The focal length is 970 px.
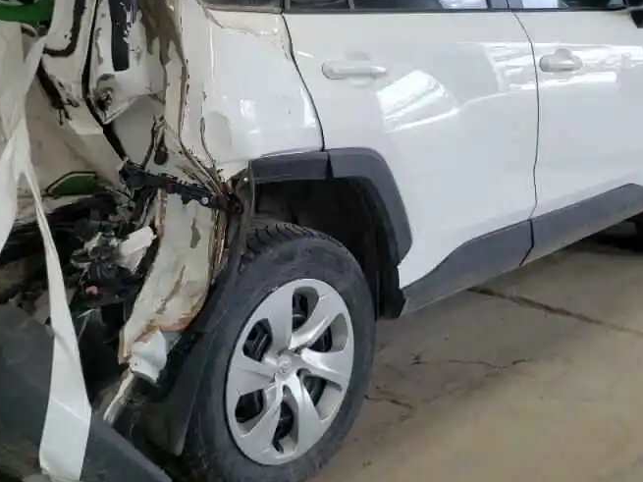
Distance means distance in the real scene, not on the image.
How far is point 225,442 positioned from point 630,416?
4.43 ft

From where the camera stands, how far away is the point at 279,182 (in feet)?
7.65

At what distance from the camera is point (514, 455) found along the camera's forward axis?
2.81 metres

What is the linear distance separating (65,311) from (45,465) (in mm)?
315

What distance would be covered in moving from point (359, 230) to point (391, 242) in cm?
9

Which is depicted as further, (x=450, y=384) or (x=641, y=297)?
(x=641, y=297)

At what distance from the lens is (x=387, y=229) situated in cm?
262

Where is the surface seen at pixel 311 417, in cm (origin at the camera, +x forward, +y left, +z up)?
(254, 3, -45)

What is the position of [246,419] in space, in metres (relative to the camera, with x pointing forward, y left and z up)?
(2.43, 0.19, -0.44)

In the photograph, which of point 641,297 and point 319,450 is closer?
point 319,450

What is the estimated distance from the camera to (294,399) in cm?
247

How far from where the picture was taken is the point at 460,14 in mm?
2856

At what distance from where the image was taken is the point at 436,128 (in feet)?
8.78

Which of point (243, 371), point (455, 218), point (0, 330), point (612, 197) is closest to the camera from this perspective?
point (0, 330)

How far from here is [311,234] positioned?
97.1 inches

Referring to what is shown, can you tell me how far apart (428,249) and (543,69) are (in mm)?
746

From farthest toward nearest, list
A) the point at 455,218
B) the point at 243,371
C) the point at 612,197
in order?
1. the point at 612,197
2. the point at 455,218
3. the point at 243,371

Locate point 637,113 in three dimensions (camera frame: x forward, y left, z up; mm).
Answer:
(3626, -1150, 471)

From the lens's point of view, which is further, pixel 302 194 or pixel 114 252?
pixel 302 194

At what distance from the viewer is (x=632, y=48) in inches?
140

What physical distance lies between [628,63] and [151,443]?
7.30ft

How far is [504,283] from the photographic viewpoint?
4166mm

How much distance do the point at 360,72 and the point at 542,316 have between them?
1686 millimetres
